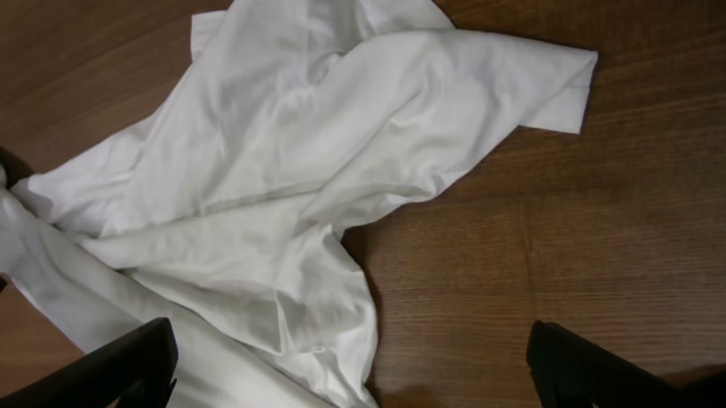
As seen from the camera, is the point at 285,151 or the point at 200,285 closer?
the point at 285,151

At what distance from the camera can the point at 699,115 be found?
7.22 inches

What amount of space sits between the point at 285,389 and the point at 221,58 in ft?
0.86

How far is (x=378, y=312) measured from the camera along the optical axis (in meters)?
0.26

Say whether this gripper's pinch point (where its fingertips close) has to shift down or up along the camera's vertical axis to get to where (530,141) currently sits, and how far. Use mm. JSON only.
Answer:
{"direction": "up", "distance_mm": 71}

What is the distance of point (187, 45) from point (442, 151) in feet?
0.70

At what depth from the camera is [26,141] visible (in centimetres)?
37.0

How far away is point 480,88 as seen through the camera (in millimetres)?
218

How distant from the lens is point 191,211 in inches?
11.93

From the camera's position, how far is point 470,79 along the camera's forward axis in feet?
0.72

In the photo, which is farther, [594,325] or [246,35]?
[246,35]

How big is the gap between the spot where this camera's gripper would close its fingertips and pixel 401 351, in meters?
0.18

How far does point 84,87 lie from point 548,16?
1.237 ft

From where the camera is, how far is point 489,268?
0.23 m

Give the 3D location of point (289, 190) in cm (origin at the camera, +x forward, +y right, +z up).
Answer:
(27.2, -5.1, 0.9)

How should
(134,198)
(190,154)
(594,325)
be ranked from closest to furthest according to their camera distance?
1. (594,325)
2. (190,154)
3. (134,198)

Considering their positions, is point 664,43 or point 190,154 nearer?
point 664,43

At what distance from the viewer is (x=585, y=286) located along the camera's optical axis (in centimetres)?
21.3

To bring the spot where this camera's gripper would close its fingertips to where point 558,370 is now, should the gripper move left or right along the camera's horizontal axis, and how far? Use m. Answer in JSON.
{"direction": "right", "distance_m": 0.045}

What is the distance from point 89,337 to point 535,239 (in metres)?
0.40

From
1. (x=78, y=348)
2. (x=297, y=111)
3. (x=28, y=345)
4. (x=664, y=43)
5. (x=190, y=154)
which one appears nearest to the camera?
(x=664, y=43)

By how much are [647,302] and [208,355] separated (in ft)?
1.04

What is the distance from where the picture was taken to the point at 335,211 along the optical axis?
26.2 centimetres

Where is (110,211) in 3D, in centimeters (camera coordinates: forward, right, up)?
(33.8, -23.0, -0.8)

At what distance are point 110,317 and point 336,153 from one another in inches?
10.60

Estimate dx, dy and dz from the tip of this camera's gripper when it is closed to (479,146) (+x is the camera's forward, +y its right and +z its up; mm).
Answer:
(128, 73, 69)

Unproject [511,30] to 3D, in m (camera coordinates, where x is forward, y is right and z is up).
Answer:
(0.207, 0.086, 0.098)
